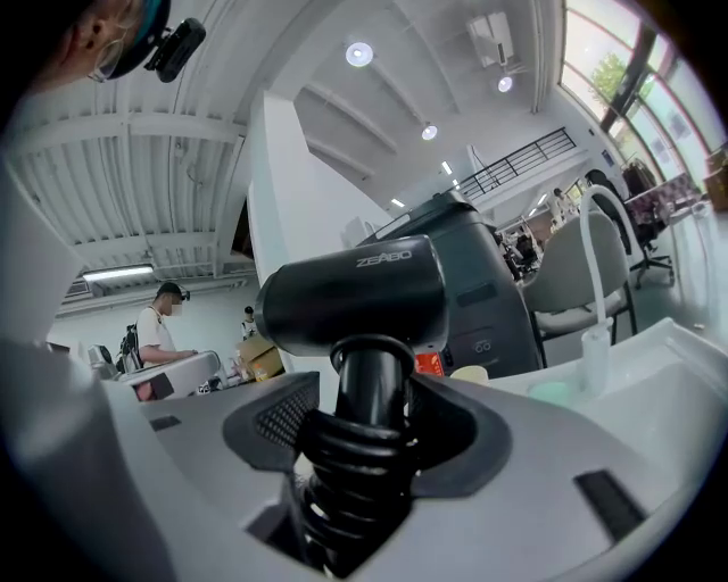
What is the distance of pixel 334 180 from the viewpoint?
2425 mm

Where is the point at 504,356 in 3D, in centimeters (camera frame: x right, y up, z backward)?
(42.0, -20.4, -41.2)

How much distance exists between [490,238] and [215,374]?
193.5cm

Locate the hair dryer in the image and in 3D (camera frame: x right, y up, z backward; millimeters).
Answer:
(353, 299), at (-7, -7, -102)

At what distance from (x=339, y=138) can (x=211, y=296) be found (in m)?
5.20

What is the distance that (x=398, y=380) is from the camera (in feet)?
0.30

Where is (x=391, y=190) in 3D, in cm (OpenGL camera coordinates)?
(101.1, 362.9, -579.9)

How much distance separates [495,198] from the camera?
13.364 ft

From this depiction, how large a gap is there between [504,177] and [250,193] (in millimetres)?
6437

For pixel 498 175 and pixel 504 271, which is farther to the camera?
pixel 498 175

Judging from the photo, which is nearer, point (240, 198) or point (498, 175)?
point (240, 198)

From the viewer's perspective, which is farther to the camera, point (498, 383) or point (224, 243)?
point (224, 243)

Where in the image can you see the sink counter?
(670, 391)

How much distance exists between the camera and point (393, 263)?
103 mm

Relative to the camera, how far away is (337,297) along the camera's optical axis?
0.340 feet

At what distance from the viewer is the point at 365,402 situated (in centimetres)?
8.1

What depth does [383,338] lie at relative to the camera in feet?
0.32

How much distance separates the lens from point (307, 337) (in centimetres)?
10.9

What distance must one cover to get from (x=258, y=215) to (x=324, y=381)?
66.2 centimetres
